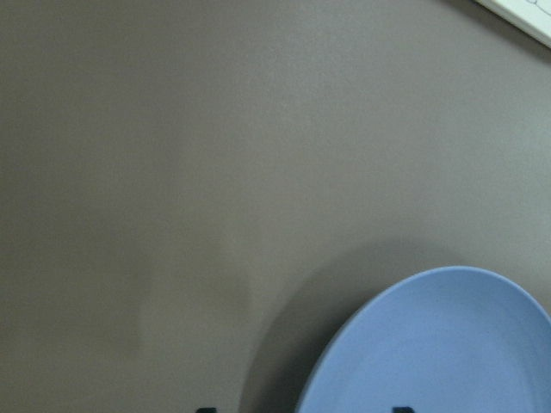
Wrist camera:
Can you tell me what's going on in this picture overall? The camera is looking at a mostly bare, greyish surface with a plain, empty blue plate partly in view at the lower right. A corner of something white shows at the top right, and two small dark tips poke in along the bottom edge.
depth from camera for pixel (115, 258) approx. 19.0 cm
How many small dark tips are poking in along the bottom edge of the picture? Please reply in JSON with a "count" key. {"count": 2}
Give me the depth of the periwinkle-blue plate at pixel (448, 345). approx. 25.8 cm
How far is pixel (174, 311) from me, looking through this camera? approx. 19.8 cm
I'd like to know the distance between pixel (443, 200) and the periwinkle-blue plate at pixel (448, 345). approx. 9.5 cm
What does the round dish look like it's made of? It looks like it's made of smooth plastic.
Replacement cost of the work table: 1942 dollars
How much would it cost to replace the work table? Replacing the work table would cost 1942 dollars.
